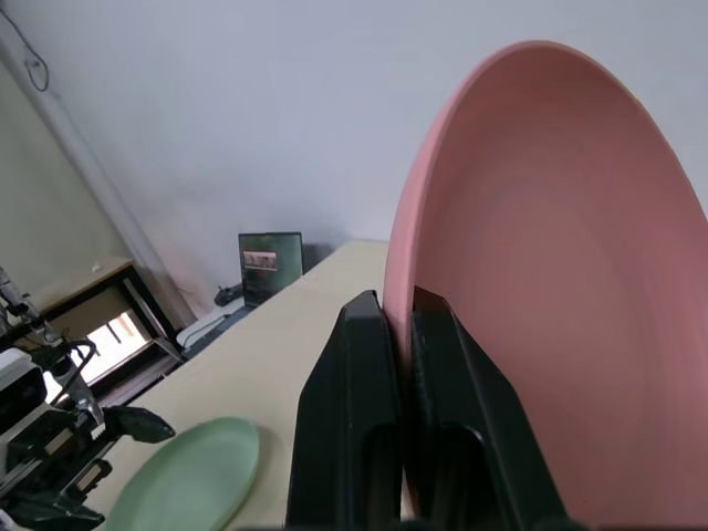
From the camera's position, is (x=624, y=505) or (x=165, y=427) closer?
(x=624, y=505)

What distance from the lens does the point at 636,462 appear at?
15.9 centimetres

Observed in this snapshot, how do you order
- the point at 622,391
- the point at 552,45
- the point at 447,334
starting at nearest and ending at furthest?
the point at 447,334, the point at 552,45, the point at 622,391

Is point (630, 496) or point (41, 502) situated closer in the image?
point (630, 496)

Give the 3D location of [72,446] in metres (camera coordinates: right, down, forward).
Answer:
(-0.193, 0.126, 0.302)

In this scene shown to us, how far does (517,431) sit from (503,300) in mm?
85

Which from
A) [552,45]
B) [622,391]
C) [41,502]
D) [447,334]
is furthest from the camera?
[41,502]

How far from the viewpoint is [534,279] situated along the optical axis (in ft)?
0.500

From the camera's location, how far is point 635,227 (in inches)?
7.13

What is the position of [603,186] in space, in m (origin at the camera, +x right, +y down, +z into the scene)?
(0.102, -0.032, 0.174)

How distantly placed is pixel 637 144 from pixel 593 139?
0.88 inches

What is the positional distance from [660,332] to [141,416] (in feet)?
1.104

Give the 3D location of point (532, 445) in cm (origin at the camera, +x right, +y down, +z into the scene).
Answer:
(2.6, 2.5, 6.1)

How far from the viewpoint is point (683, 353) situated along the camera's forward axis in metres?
0.183

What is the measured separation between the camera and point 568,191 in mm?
166

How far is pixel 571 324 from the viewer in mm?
164

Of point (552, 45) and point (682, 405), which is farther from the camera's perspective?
point (682, 405)

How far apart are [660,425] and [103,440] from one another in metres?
0.344

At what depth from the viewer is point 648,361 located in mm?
181

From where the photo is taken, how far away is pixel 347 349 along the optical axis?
70mm

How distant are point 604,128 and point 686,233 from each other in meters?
0.063

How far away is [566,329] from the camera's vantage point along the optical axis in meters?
0.162

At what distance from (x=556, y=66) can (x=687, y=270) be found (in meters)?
0.114
